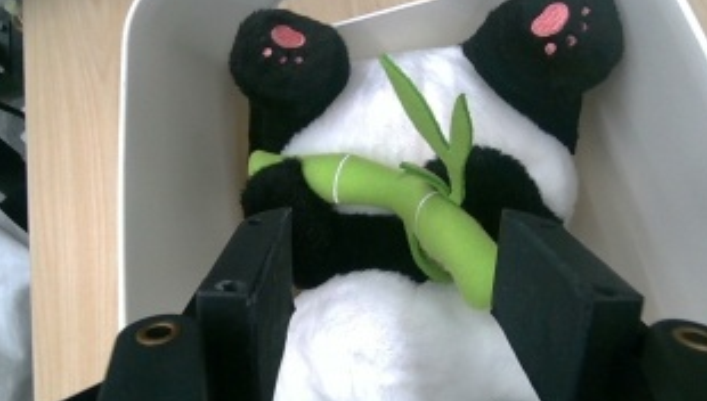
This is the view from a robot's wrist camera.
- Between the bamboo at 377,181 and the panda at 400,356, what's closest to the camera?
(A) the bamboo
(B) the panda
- B
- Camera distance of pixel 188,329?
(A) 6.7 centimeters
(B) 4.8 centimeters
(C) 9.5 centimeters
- A
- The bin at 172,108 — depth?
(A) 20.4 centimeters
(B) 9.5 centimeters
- A
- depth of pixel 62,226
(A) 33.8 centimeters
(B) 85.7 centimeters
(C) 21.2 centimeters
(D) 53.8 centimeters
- A
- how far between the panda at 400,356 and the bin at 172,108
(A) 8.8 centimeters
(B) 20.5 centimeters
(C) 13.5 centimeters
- C
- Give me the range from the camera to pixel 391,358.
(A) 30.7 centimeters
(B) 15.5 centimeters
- B
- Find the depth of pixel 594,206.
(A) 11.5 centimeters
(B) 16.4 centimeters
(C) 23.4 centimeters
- C
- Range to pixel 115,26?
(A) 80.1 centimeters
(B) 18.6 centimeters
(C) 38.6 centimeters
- C
